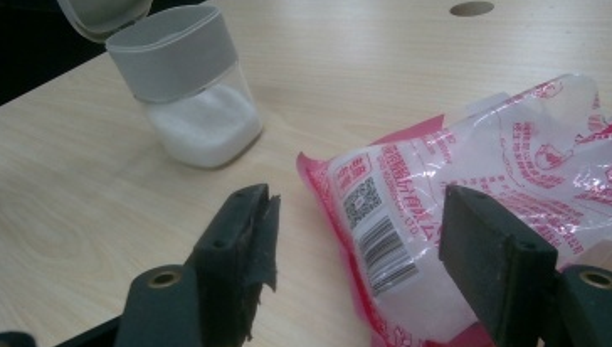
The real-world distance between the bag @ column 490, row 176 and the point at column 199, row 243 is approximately 0.141 m.
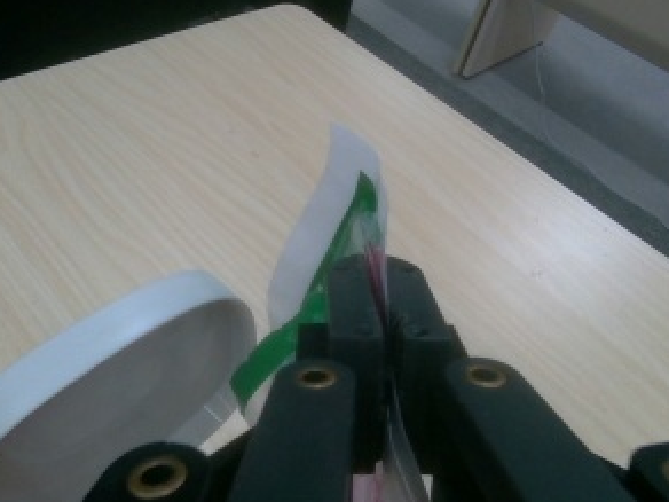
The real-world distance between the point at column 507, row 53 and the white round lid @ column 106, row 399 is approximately 1.861 m.
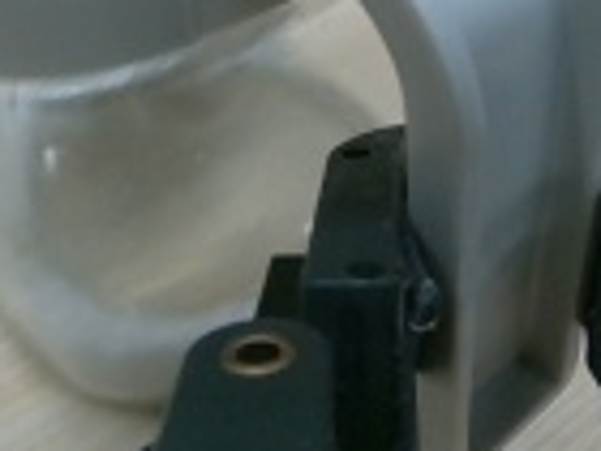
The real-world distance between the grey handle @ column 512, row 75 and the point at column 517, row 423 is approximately 0.045 m.
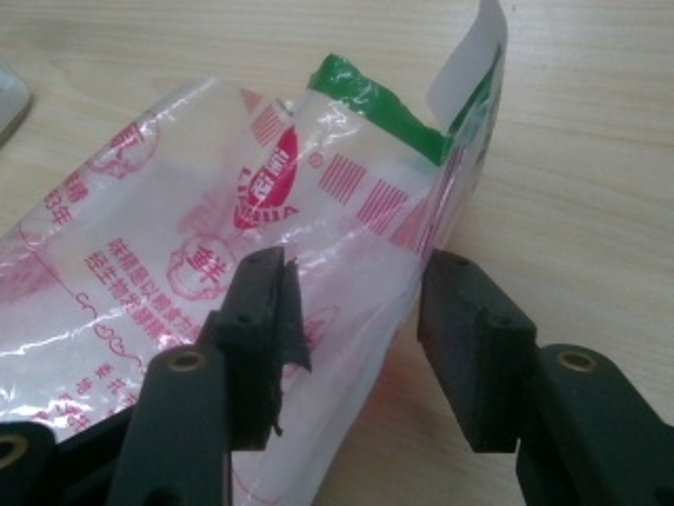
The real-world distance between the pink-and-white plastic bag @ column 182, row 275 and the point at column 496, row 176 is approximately 0.113 m.
